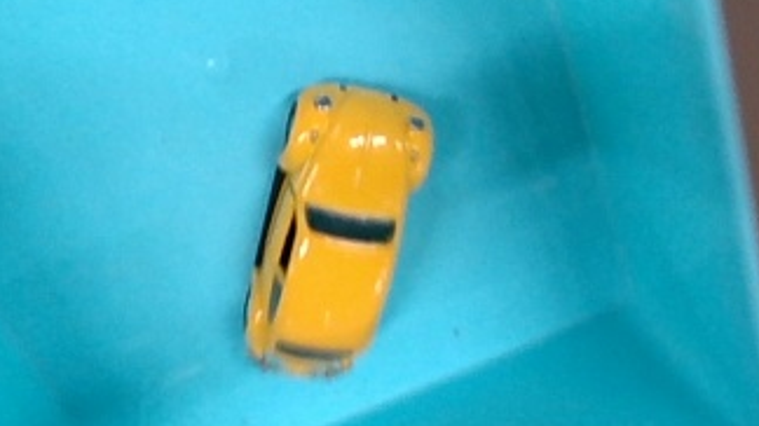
need width of the yellow beetle car at column 359, row 146
Answer in a sentence.
=> I'd estimate 5 cm.
What is the maximum extent of the yellow beetle car at column 359, row 146? Tell me briefly.
=> close to 11 cm
